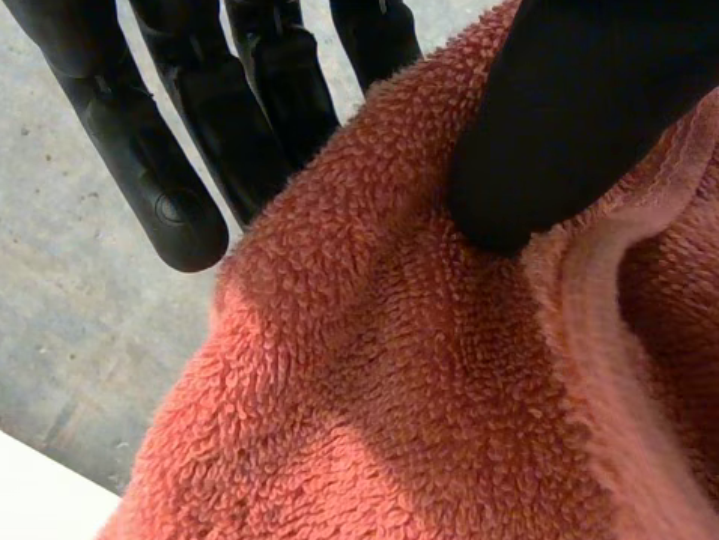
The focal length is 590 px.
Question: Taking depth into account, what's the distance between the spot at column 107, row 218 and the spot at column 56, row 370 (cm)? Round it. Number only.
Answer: 11

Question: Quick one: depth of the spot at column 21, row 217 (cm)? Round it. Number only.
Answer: 40

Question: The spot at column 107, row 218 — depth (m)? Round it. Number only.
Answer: 0.41

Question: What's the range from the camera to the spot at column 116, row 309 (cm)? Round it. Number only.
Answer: 41

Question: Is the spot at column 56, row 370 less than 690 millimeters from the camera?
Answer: yes

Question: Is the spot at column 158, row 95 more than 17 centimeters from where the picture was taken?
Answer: yes

